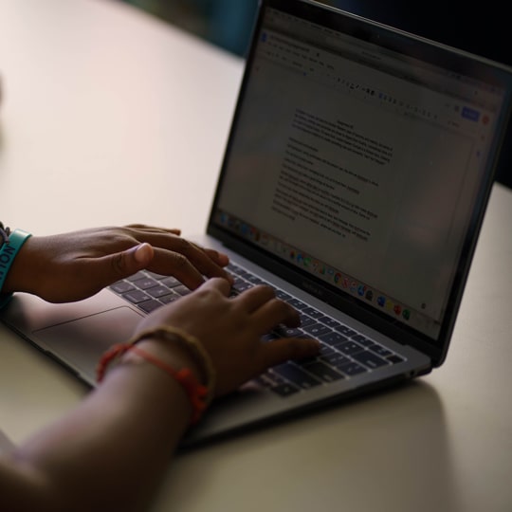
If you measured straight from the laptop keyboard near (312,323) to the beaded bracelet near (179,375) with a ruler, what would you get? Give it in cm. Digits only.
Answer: 18.0
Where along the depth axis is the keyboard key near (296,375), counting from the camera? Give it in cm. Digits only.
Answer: 89.0
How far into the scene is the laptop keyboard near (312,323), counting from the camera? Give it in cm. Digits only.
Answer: 97.1
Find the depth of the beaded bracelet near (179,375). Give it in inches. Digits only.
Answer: 32.1
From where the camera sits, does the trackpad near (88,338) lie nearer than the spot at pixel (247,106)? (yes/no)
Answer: Yes
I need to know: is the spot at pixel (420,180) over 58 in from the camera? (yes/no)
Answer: No
